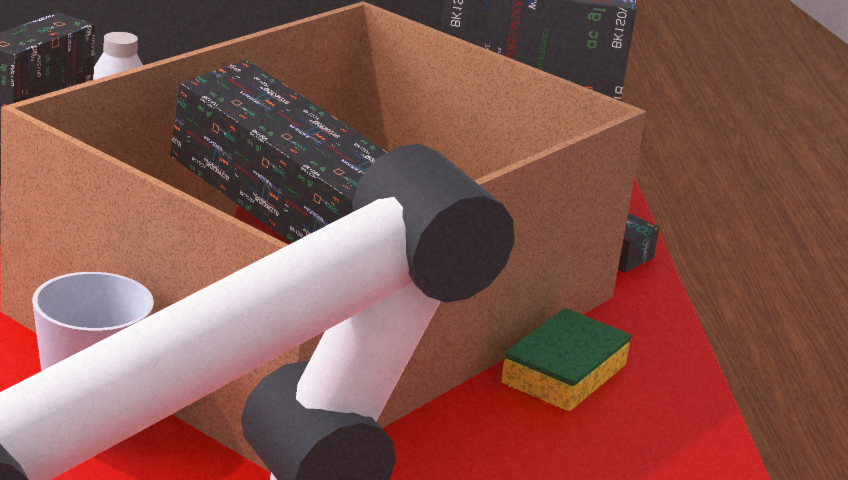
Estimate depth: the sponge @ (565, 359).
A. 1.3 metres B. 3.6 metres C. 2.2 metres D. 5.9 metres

A

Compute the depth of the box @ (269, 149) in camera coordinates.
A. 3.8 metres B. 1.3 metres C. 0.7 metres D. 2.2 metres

B

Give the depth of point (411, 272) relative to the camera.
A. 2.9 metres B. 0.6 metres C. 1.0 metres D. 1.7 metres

C

